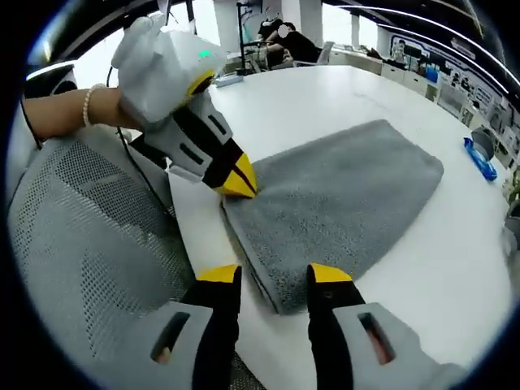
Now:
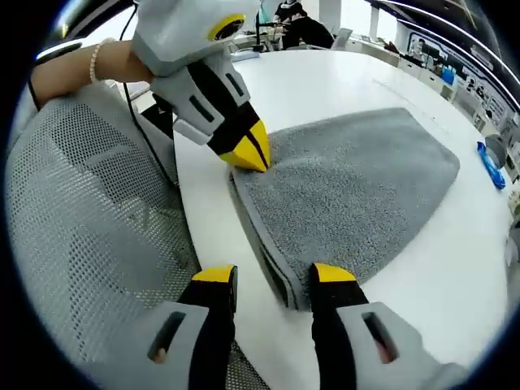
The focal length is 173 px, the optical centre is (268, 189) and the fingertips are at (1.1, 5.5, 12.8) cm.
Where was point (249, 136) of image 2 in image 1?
[236, 169]
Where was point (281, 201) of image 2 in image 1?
[266, 223]
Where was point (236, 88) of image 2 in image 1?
[218, 128]
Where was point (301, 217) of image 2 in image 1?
[281, 237]
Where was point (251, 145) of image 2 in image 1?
[238, 177]
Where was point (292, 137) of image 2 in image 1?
[274, 165]
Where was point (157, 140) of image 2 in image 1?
[151, 172]
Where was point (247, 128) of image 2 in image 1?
[233, 163]
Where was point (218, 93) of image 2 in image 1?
[204, 136]
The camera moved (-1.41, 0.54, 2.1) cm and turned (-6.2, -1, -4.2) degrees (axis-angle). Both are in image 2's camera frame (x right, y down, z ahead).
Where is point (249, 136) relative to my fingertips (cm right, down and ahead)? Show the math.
In image 1: (236, 169)
Lens distortion: small
Without the rotation = (236, 169) rotated by (6.2, 1, 4.2) degrees = (241, 148)
Disparity in y = 148 - 136 = 12 px
Pixels from centre = 148 - 189 = -41 px
Depth = (focal length × move down - pixels from centre × move ahead) / disparity = (173 × 0.54 - (-41) × 2.1) / 12 = (93.42 - (-86.1)) / 12 = 179.52 / 12 = 15.0 cm
Right of the camera ≈ -1.7 cm
Down from the camera ≈ -4.9 cm
From the fingertips = (right, down, depth) - fingertips = (-1.7, -4.9, 15.0) - (1.1, 5.5, 12.8) = (-2.8, -10.4, 2.2) cm
Would the fingertips close on that exact spot? no
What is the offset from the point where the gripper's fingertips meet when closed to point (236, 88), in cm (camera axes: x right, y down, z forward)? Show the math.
In image 1: (218, 128)
Lens distortion: too large to triangulate
Depth ≈ 14.2 cm
Right of the camera ≈ -3.1 cm
Down from the camera ≈ -9.6 cm
From the fingertips = (right, down, depth) - fingertips = (-3.1, -9.6, 14.2) - (1.1, 5.5, 12.8) = (-4.2, -15.1, 1.4) cm
Would the fingertips close on that exact spot? no
